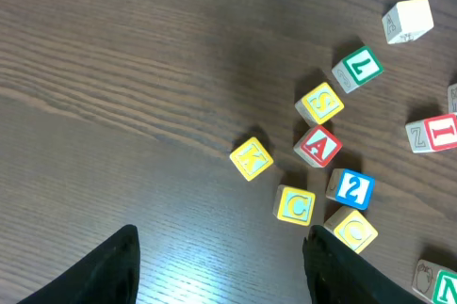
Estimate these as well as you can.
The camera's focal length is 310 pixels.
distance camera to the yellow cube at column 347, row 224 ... 27 cm
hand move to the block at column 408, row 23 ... 18 cm to the right, then 4 cm up, then 23 cm forward
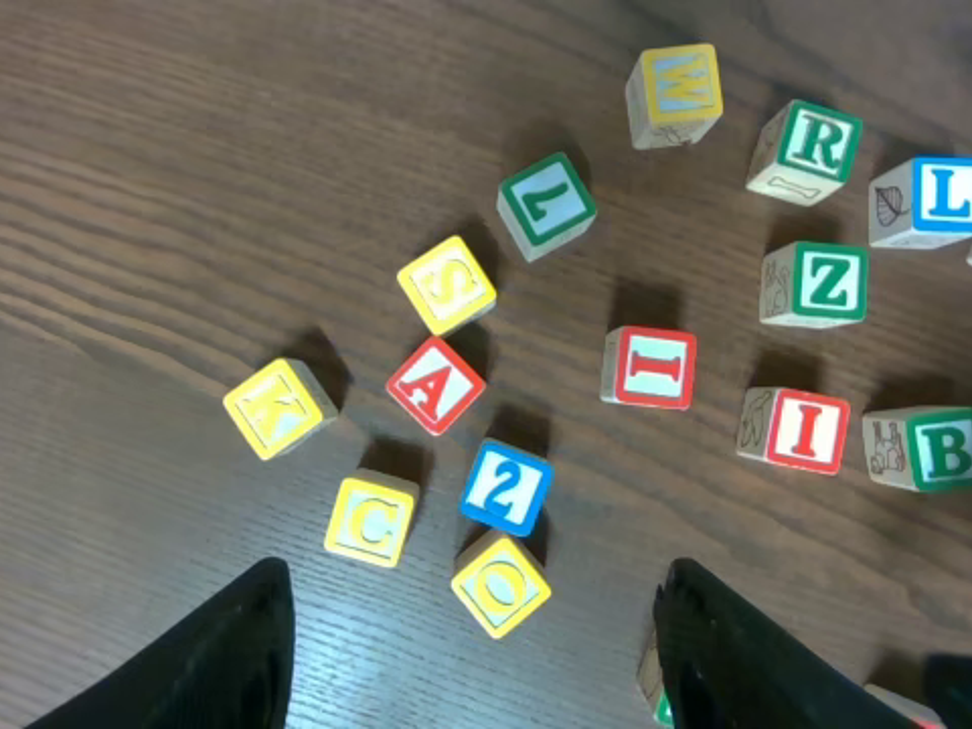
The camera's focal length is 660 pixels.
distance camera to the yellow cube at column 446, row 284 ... 26 cm
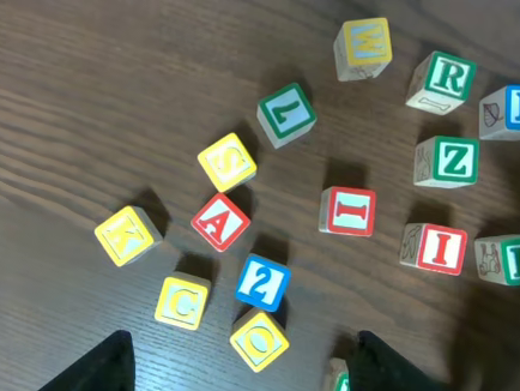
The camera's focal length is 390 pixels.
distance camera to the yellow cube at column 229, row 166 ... 26 cm
